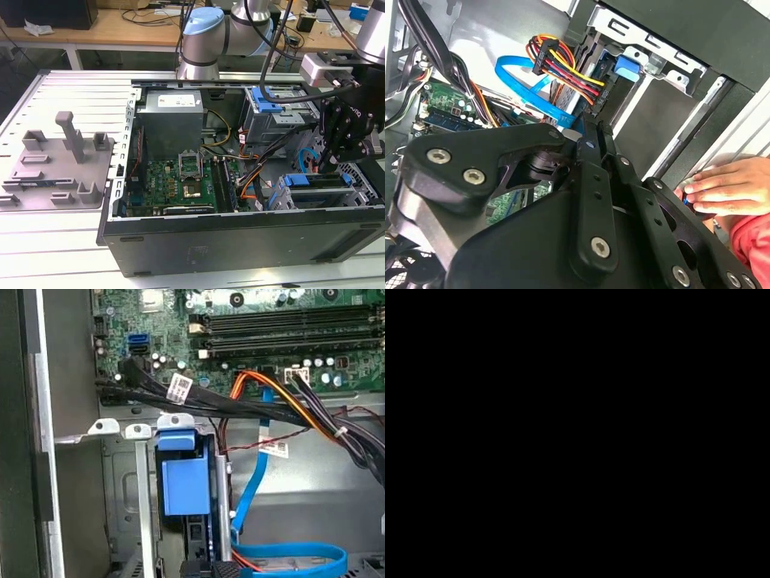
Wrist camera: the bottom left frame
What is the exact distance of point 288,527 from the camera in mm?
339

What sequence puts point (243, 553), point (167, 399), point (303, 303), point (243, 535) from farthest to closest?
point (243, 535)
point (303, 303)
point (167, 399)
point (243, 553)

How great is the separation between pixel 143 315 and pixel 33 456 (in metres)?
0.19

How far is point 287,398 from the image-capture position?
0.870 ft

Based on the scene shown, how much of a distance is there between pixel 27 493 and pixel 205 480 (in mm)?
81

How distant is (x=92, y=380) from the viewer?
30.4 centimetres

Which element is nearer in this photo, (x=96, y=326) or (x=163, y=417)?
(x=163, y=417)

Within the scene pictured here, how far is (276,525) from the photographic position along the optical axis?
1.112 feet

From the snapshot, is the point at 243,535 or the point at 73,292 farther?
the point at 243,535

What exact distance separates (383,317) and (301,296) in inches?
2.51

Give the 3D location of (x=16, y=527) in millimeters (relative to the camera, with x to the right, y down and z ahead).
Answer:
(-79, 42, 167)

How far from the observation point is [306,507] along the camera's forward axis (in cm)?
33.7

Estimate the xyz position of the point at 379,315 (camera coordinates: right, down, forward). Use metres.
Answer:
(0.144, -0.091, 0.294)

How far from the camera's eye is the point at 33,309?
0.17 m

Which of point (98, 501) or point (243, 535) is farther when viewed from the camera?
point (243, 535)

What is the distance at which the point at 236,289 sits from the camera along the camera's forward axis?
0.31 meters

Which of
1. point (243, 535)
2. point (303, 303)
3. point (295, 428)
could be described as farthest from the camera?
point (243, 535)

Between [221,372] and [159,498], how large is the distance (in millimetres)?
159

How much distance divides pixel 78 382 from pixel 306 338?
0.588 feet

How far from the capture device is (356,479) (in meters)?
0.33

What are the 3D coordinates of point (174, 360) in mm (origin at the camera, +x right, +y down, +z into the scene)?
(-15, -61, 316)

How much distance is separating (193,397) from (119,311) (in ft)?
0.40

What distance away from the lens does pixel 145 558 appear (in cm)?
18.6
